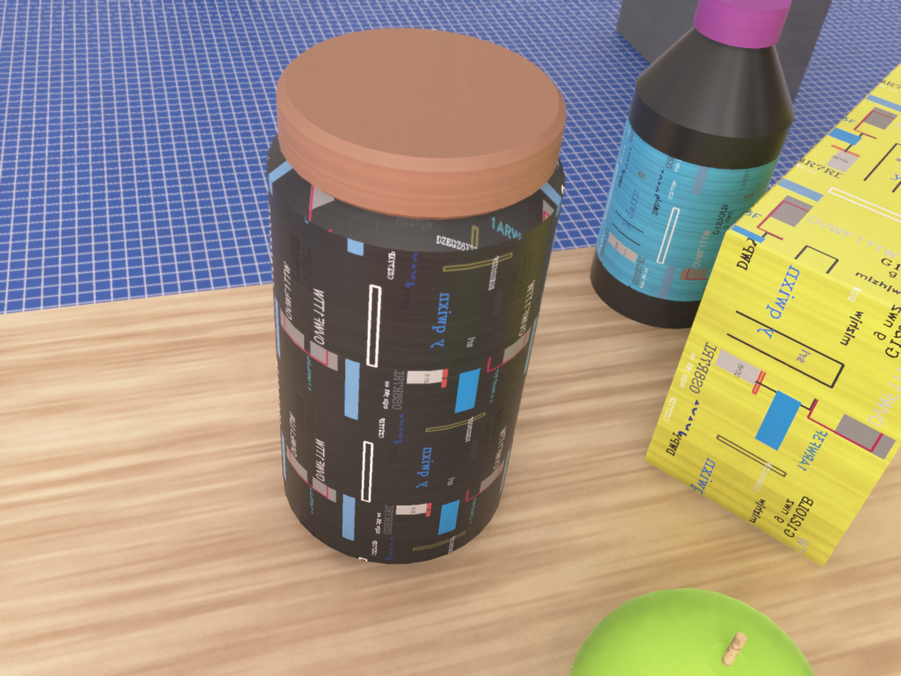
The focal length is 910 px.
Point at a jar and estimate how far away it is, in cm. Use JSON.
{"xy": [407, 280], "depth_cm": 19.9}
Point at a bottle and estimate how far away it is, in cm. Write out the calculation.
Pixel: (692, 160)
Endpoints: (622, 138), (771, 176)
Size in pixels = √((771 − 622)² + (176 − 138)²) = 154 px
True size ≈ 5.6 cm
Distance from the camera = focal length × true size / size in pixels = 910 × 5.6 / 154 = 33.1 cm
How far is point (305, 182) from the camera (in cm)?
20.1
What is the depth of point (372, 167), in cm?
18.5
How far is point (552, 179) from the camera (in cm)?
21.4
